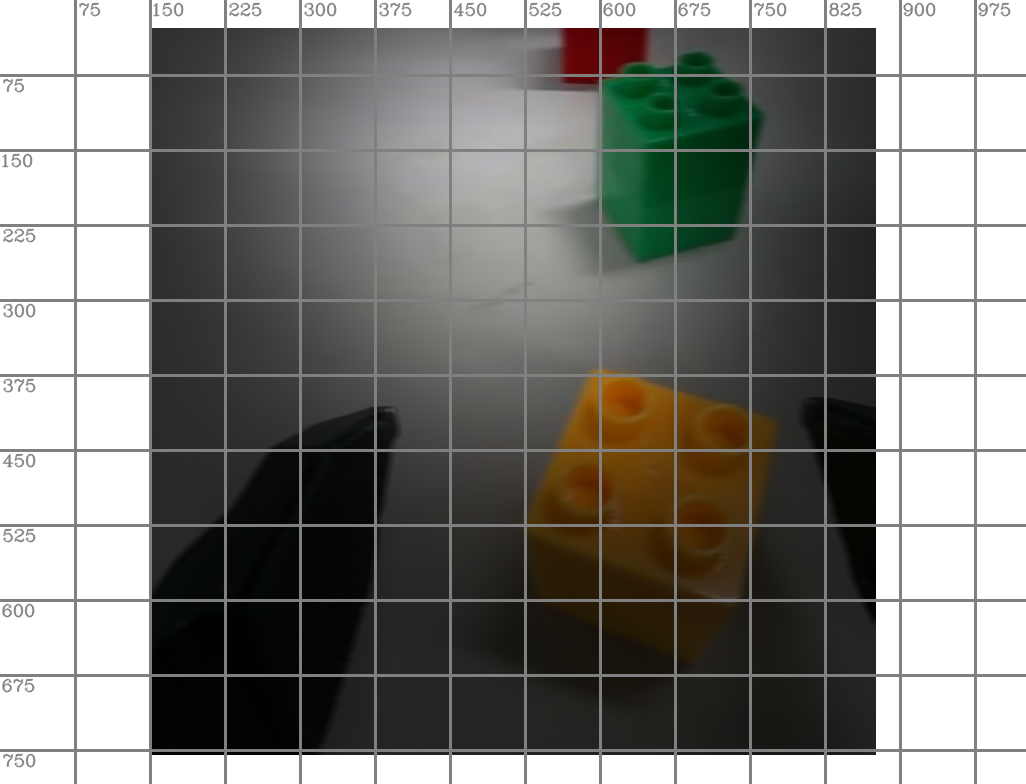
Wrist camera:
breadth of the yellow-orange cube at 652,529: 3.2 centimeters.
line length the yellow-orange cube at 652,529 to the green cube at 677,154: 9.5 centimeters.
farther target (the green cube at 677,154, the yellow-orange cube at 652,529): The green cube.
